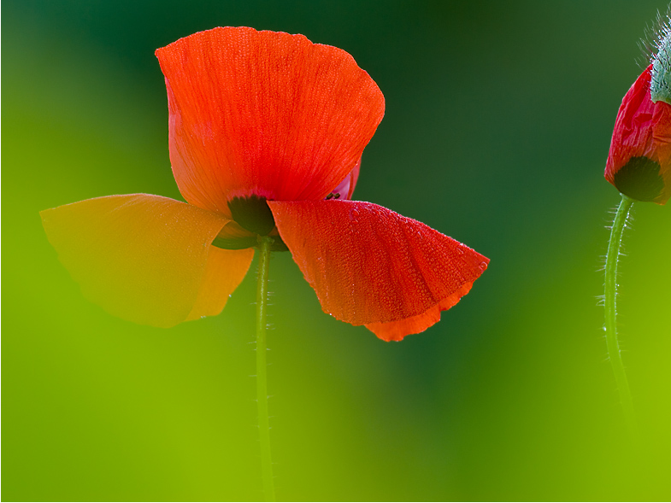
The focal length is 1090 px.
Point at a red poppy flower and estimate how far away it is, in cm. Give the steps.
Position in the image: (264, 184)
Edges: (42, 212), (486, 260)
Size in pixels = √((486 - 42)² + (260 - 212)²) = 447 px
Physical size ≈ 6.4 cm
Distance from the camera = focal length · physical size / size in pixels = 1090 · 6.4 / 447 = 15.6 cm
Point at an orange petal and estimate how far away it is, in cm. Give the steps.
Position in the image: (264, 116)
Edges: (170, 113), (380, 118)
Size in pixels = √((380 - 170)² + (118 - 113)²) = 210 px
Physical size ≈ 3.0 cm
Distance from the camera = focal length · physical size / size in pixels = 1090 · 3.0 / 210 = 15.6 cm
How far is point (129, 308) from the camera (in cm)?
15.2
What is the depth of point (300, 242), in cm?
14.7
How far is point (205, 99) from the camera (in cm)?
15.6
